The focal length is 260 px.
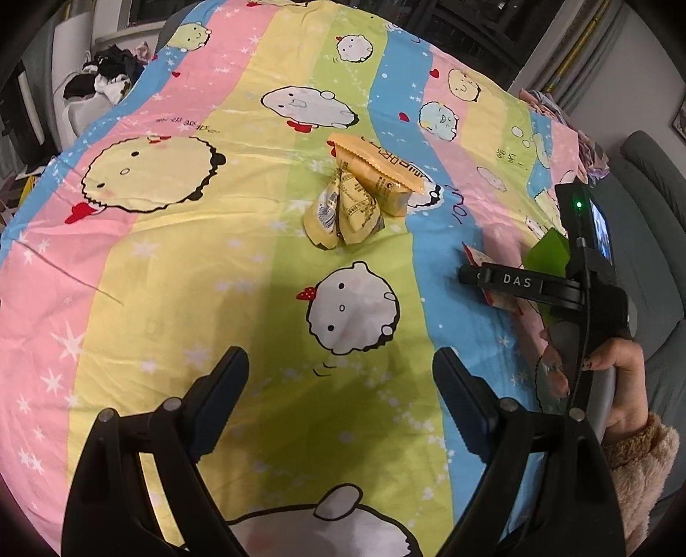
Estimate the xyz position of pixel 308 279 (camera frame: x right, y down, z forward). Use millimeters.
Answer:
(-24, -1, 180)

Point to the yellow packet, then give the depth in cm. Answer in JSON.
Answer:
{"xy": [382, 176], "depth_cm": 18.0}

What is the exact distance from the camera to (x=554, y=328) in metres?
0.145

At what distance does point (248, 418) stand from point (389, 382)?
0.286 ft

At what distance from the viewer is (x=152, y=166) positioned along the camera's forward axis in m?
0.179

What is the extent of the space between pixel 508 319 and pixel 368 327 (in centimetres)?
15.9

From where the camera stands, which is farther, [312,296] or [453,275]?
[453,275]

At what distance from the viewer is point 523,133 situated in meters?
0.487

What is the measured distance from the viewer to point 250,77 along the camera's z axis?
13.01 inches

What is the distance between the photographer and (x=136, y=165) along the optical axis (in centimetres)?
17.1

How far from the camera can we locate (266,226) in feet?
0.634

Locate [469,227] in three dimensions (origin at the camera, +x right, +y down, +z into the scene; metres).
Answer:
(0.155, -0.066, 0.294)

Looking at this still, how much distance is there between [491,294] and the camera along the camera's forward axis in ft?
0.707

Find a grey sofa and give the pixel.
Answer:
(656, 180)

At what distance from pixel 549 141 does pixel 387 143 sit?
613 millimetres

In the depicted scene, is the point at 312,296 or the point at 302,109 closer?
the point at 312,296

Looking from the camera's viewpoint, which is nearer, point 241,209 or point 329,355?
point 329,355

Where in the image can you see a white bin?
(87, 113)

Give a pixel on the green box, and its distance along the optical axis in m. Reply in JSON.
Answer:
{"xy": [551, 253], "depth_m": 0.252}

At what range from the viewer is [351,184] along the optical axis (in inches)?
7.13

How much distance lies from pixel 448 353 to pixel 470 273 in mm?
135
